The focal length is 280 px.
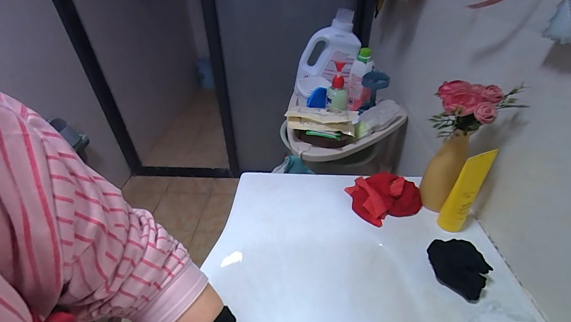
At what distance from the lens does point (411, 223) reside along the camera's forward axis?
0.499 metres

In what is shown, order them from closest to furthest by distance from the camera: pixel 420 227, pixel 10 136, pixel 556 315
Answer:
pixel 10 136, pixel 556 315, pixel 420 227

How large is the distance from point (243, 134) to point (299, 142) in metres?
1.341

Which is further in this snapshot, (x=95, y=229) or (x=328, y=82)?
(x=328, y=82)

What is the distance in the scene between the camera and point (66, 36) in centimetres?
140.8

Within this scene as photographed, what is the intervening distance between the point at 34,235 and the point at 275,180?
0.439m

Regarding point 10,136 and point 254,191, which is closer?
point 10,136

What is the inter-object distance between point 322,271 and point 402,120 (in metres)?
0.529

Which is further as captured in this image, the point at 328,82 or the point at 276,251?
the point at 328,82

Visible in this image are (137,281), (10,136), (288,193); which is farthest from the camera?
(288,193)

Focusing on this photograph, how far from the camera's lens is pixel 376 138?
739mm

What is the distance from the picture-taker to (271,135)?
1.861 metres

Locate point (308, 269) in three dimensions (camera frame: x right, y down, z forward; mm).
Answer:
(39, 181, 463)

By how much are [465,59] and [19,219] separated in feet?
2.559

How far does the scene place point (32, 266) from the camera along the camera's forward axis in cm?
18.9

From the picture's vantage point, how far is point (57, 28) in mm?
1369

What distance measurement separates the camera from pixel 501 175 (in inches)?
17.61

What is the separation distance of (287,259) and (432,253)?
22.8 centimetres

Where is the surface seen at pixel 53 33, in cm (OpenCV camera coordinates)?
(-114.5, -62.8, 136.4)

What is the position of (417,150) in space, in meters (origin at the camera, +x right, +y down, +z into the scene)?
(0.410, -0.031, 0.856)

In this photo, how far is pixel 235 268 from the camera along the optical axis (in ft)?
1.499

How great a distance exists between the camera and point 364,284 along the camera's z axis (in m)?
0.440

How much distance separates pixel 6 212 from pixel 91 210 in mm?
49
